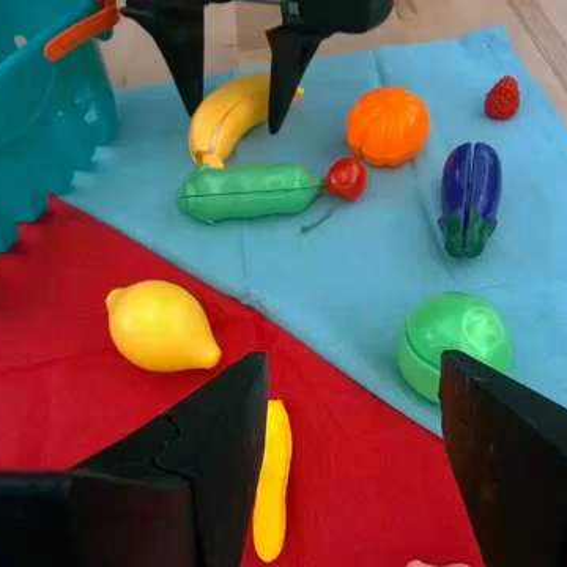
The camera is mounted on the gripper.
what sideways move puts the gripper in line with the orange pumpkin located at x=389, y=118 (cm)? I'd say 3.9cm to the right.
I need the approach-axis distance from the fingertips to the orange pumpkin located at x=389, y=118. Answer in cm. The orange pumpkin located at x=389, y=118 is 23.2cm ahead.
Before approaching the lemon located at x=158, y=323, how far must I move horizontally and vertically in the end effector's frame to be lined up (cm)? You'd move 8.1cm to the left and 4.1cm down.
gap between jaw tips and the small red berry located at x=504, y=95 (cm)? Estimated at 29.7cm.
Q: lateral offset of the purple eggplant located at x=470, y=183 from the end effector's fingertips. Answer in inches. 3.1in to the right, approximately.
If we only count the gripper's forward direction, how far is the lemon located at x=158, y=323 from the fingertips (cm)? 12.2cm more.
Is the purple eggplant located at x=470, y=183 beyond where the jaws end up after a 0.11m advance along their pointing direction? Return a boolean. True
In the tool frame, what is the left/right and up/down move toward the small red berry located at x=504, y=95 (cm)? Shift 11.9cm to the right and 6.1cm up.
